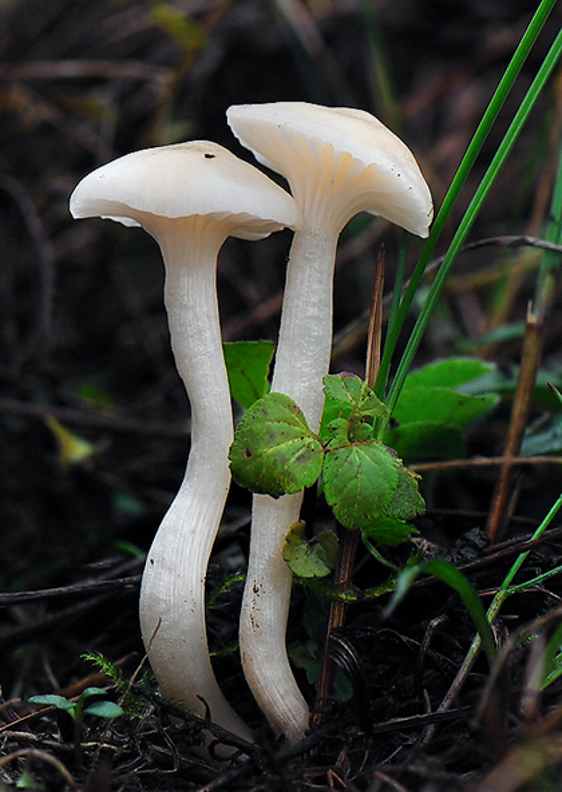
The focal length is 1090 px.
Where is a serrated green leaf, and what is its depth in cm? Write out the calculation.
Location: (274, 448)
Opposite edges: (269, 393), (280, 494)
Size in pixels = √((280 - 269)² + (494 - 393)²) = 102 px
Physical size ≈ 1.3 cm
Distance = focal length × physical size / size in pixels = 1090 × 1.3 / 102 = 13.9 cm
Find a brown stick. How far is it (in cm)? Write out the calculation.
Location: (349, 535)
Opposite edges: (317, 724), (382, 246)
Size in pixels = √((382 - 317)² + (724 - 246)²) = 482 px
Physical size ≈ 6.4 cm
Distance = focal length × physical size / size in pixels = 1090 × 6.4 / 482 = 14.5 cm
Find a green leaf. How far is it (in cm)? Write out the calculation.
Location: (459, 587)
Opposite edges: (408, 567), (495, 649)
Size in pixels = √((495 - 408)² + (649 - 567)²) = 120 px
Physical size ≈ 1.4 cm
Distance = focal length × physical size / size in pixels = 1090 × 1.4 / 120 = 12.7 cm
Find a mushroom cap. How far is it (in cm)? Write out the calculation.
Location: (185, 189)
Opposite edges: (80, 183), (292, 200)
Size in pixels = √((292 - 80)² + (200 - 183)²) = 213 px
Physical size ≈ 2.7 cm
Distance = focal length × physical size / size in pixels = 1090 × 2.7 / 213 = 13.8 cm
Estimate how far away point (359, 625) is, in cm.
15.1
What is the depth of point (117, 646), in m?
0.173
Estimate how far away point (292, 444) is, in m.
0.136
